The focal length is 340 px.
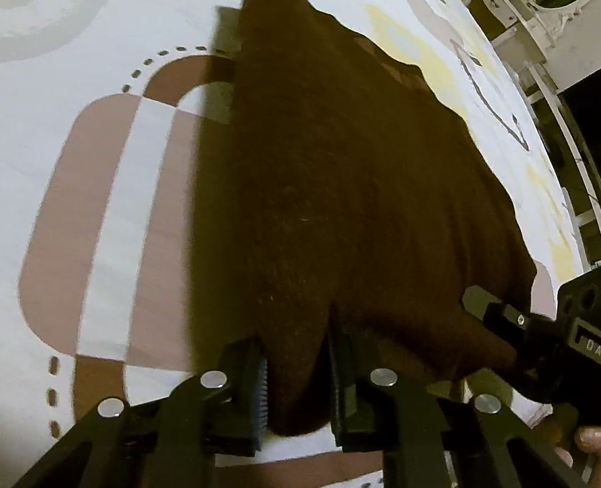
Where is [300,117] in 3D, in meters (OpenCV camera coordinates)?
(0.000, -0.047, 0.122)

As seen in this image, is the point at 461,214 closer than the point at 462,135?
Yes

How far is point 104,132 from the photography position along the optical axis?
0.408ft

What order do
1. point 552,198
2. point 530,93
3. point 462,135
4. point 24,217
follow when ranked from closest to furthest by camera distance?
point 24,217, point 462,135, point 552,198, point 530,93

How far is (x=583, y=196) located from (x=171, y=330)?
1.927 m

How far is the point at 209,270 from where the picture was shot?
5.30 inches

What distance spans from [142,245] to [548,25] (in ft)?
9.460

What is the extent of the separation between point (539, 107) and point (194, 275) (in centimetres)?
221.7

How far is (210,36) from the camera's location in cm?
17.8

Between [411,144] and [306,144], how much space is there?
0.089 m

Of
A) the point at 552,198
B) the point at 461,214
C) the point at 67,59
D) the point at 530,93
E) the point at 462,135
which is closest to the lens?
the point at 67,59

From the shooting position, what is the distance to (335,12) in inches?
11.65

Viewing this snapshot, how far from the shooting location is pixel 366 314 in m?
0.126

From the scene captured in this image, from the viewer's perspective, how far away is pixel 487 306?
0.564 ft

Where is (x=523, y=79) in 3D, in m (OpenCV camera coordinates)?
(1.431, -1.028, 1.641)

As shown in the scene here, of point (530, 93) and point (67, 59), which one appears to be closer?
point (67, 59)

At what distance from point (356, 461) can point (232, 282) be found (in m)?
0.106

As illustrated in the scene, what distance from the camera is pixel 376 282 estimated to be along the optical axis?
5.24 inches

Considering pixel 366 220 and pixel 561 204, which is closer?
pixel 366 220

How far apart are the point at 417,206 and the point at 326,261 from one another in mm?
71

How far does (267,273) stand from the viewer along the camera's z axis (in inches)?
3.88

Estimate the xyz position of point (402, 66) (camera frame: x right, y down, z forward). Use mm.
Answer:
(87, -150, 252)

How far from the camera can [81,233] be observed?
0.108 m
